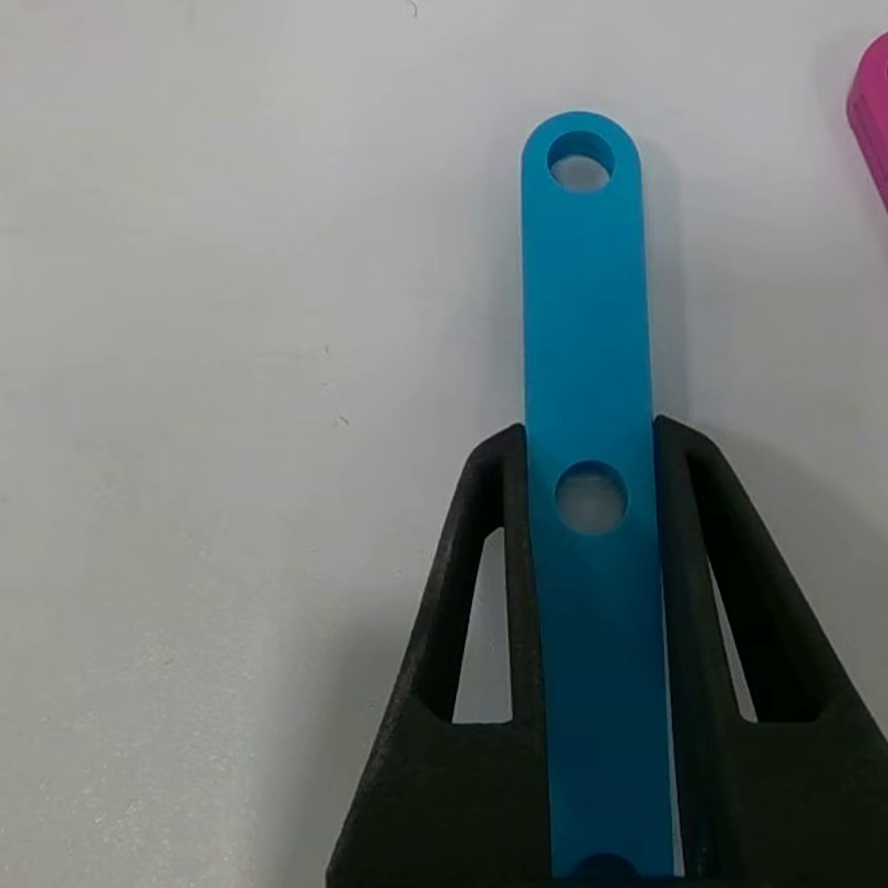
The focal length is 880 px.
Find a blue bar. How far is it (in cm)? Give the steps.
Location: (582, 310)
Edge pixels: (572, 111), (615, 857)
Apparent size = √((615 - 572)² + (857 - 111)²) = 747 px
True size ≈ 10.4 cm
Depth = focal length × true size / apparent size = 880 × 10.4 / 747 = 12.3 cm
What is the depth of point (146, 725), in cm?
12.3
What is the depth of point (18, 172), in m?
0.143
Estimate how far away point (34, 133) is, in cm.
14.4
